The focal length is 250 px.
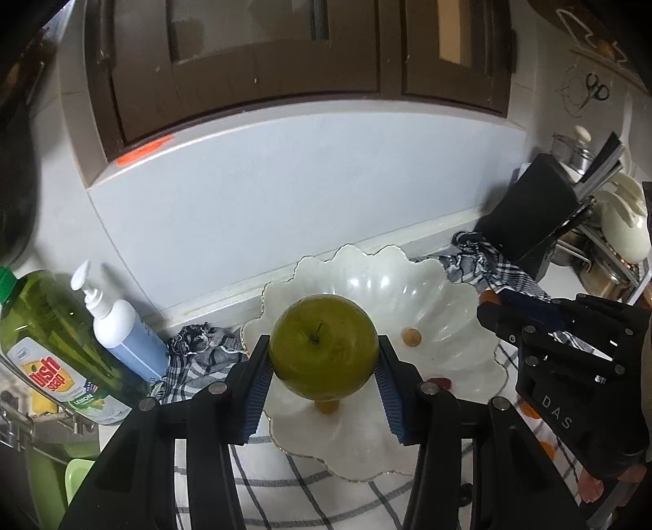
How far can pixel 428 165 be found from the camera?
0.318 metres

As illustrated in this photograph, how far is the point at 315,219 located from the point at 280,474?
11.62 inches

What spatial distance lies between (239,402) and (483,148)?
0.492 meters

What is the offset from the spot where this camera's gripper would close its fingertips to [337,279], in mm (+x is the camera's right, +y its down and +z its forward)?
(19, -32, 200)

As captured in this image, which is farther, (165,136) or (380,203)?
(380,203)

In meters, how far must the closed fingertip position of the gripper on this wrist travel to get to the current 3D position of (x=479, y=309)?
0.109

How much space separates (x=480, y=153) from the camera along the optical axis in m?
0.344

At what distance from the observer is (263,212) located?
265mm

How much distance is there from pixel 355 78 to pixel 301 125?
0.443 feet

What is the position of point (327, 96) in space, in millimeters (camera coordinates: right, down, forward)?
(6, -231, 259)

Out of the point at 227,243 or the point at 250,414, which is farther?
the point at 227,243

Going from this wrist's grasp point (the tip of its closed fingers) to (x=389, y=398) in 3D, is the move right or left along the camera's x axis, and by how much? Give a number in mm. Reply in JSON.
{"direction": "right", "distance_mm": 25}

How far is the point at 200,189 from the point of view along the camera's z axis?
216mm

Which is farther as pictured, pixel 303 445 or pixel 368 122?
pixel 368 122

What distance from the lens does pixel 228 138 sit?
0.196 m

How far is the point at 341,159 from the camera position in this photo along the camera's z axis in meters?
0.261

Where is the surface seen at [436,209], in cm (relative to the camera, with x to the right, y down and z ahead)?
(19.4, -11.7, 38.8)

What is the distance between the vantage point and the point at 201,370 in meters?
0.273

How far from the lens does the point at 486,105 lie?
1.147 ft

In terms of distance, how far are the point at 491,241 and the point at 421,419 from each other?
46.8 centimetres

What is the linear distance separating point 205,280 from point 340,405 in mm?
218

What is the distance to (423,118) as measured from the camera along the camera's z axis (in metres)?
0.260

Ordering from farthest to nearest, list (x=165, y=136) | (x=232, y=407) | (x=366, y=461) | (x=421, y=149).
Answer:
(x=421, y=149) > (x=165, y=136) > (x=366, y=461) > (x=232, y=407)

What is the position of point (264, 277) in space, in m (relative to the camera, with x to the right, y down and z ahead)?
(-0.078, 0.001, 0.324)

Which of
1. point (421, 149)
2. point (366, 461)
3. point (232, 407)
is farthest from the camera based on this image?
point (421, 149)

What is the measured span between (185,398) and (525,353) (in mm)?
339

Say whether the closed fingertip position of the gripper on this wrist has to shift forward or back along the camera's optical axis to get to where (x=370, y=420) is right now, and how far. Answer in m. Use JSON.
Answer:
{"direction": "forward", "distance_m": 0.101}
